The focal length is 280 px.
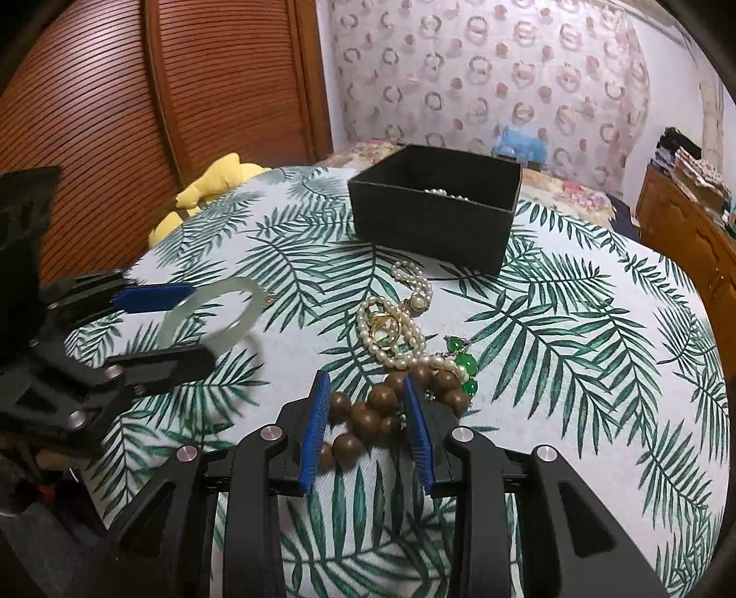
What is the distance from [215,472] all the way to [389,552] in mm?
85

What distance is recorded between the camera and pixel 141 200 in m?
0.654

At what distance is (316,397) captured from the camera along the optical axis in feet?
0.333

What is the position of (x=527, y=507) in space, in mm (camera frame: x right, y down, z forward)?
(45, 55, 55)

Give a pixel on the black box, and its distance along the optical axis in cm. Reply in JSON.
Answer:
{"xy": [433, 221], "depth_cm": 19.5}

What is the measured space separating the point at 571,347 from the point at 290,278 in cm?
21.4

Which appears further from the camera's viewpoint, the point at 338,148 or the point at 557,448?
the point at 338,148

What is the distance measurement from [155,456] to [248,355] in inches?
3.83

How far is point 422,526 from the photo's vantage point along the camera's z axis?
99 millimetres

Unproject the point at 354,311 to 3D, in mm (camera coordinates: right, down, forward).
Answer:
(-8, 0, 191)

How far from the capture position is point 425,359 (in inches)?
5.81

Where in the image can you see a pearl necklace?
(391,331)

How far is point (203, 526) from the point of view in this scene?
0.050 m

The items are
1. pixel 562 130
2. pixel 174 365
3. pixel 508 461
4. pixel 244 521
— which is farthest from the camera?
pixel 562 130

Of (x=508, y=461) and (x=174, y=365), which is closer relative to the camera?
(x=508, y=461)

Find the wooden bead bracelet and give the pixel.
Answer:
[368, 410]

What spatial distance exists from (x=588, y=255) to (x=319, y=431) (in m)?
0.278

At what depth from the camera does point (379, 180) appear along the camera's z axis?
0.808 ft

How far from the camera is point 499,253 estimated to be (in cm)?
18.2

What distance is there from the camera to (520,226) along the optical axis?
9.72 inches
